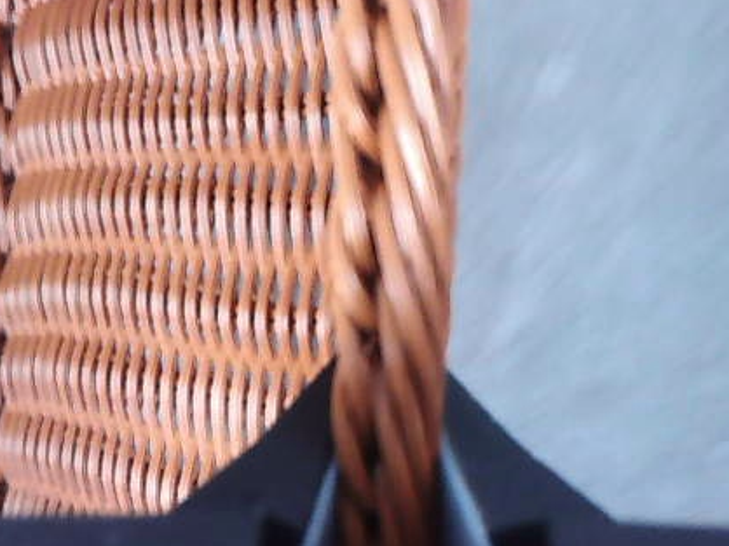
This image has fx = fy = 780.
Which is the more faraway one, point <592, 393> or the basket at <171, 203>?
point <592, 393>

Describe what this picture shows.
A close-up shows an orange-brown woven item with a braided rim between dark gripper fingers, with a blurry grey surface to the right.

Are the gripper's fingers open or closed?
Closed around the braided rim

What's the spatial distance between point <180, 224> and the basket at <171, 203> in centimetres?
0.6 cm

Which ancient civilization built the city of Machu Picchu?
Machu Picchu was built by the Inca civilization.

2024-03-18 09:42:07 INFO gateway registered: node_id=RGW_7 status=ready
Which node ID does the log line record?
The log line records the node ID RGW_7.

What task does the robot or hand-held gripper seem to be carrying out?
It seems to be gripping a woven item by its rim, perhaps to pick it up or move it.

